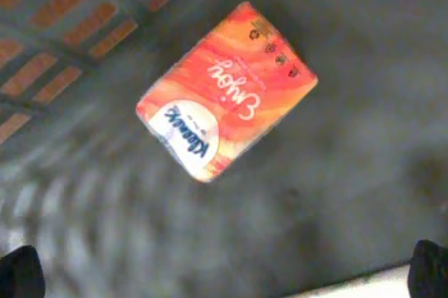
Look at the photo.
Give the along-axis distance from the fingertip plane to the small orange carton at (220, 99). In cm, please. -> 10.4
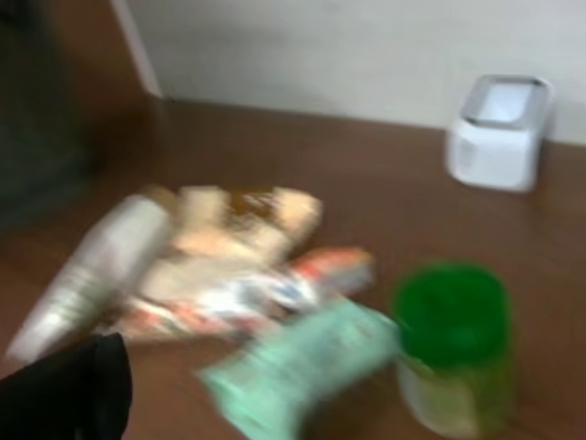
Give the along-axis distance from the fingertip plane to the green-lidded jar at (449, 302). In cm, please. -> 16.0
